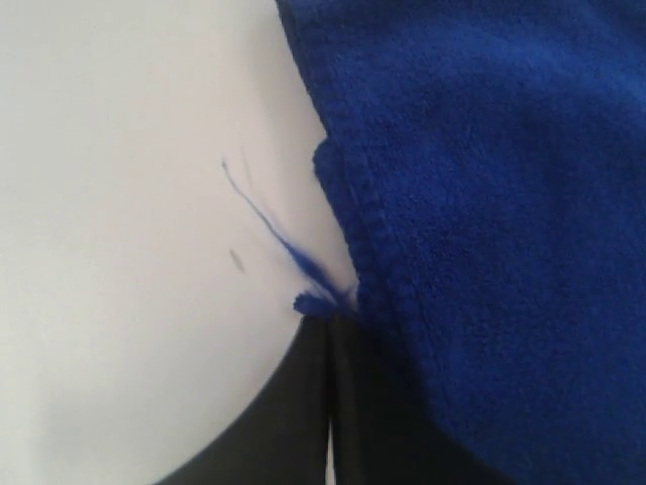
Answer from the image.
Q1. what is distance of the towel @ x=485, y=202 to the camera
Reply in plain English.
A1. I'd say 13.5cm.

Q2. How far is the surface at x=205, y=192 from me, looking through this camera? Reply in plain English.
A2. 13.3cm.

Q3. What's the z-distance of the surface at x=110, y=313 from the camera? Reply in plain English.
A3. About 12.7cm from the camera.

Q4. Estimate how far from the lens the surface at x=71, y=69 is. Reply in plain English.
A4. I'd estimate 13.3cm.

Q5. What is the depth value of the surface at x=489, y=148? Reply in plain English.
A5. Looks like 13.9cm.

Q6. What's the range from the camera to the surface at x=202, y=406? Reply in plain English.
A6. Close to 12.7cm.

